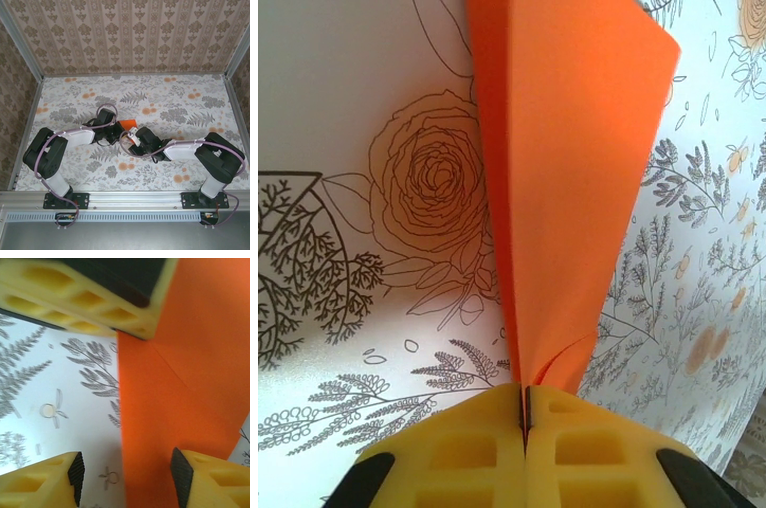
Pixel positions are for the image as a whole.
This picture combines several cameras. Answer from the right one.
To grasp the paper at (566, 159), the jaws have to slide right.
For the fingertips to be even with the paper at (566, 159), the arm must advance 52 mm.
